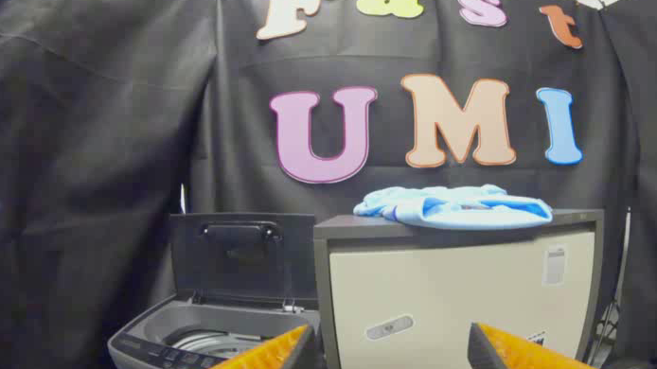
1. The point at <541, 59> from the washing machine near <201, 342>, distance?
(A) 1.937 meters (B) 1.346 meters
B
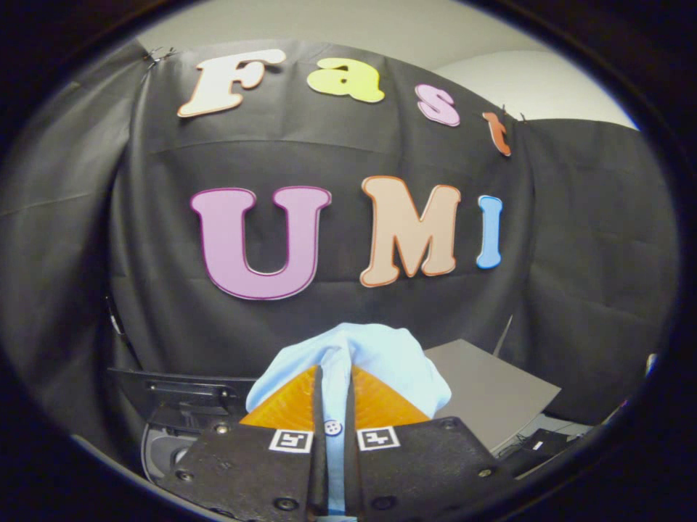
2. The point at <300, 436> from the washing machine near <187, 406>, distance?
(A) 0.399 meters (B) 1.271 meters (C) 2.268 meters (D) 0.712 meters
A
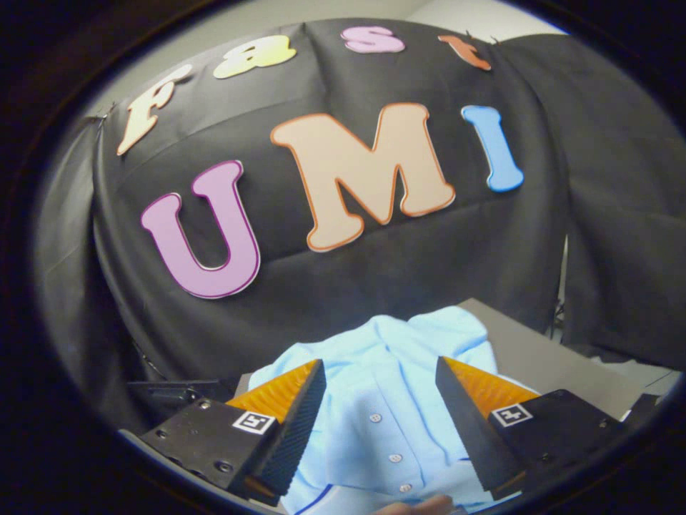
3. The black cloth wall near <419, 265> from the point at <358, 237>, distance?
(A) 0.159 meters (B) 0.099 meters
A
